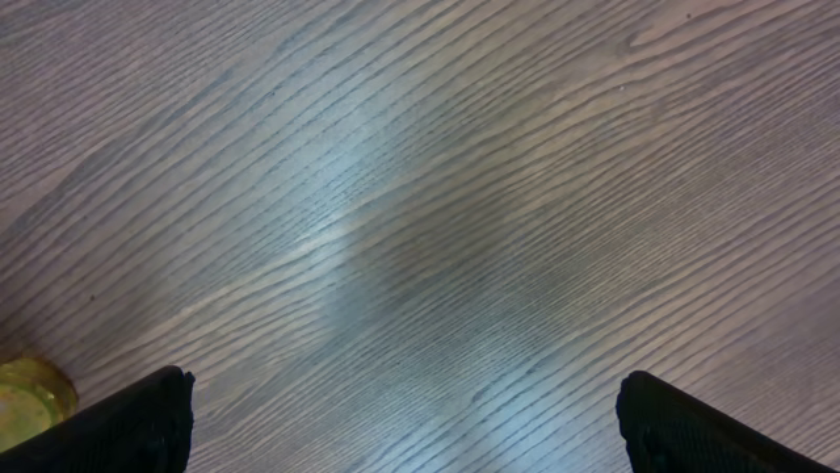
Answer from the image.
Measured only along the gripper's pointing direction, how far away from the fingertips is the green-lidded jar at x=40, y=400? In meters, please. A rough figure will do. 0.12 meters
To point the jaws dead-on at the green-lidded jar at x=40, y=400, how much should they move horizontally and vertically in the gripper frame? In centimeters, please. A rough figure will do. 23 centimeters left, 13 centimeters down
